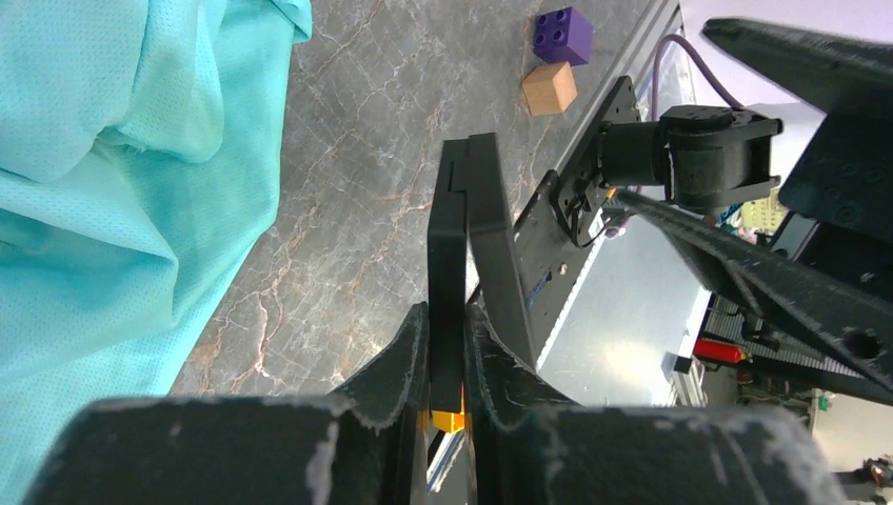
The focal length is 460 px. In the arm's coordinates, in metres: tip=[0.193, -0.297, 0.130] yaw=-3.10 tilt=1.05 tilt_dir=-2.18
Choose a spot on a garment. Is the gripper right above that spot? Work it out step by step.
Garment: at (143, 81)
Spot straight below the gripper: (447, 310)
Offset right in the picture ≈ -0.065 m
Offset up in the picture ≈ 0.073 m
Picture right, in the arm's axes = (cos(yaw), sin(yaw)) = (cos(-3.10), sin(-3.10)) = (-0.999, -0.042)
Picture up, in the arm's axes = (-sin(yaw), cos(yaw)) = (0.042, -0.999)
Move = offset right × picture right + offset up × picture up = -0.065 × (-0.999, -0.042) + 0.073 × (0.042, -0.999) = (0.068, -0.070) m
New position = tip + move = (0.193, -0.297) + (0.068, -0.070) = (0.261, -0.367) m
Length of the move = √(0.068² + (-0.070)²) = 0.098 m
Lined up (within 0.02 m)? 0.098 ≥ 0.02, so no
